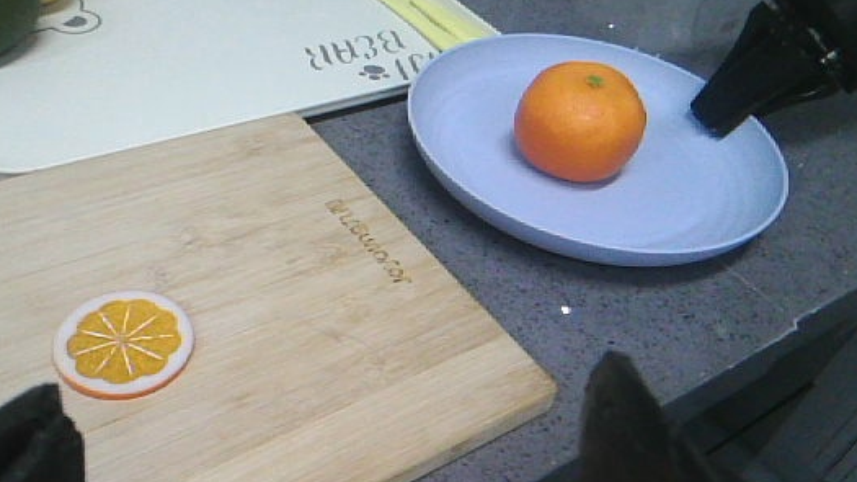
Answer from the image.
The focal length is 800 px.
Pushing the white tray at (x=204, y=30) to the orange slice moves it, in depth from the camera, closer
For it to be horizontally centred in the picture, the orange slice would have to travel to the right.
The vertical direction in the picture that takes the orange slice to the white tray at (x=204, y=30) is up.
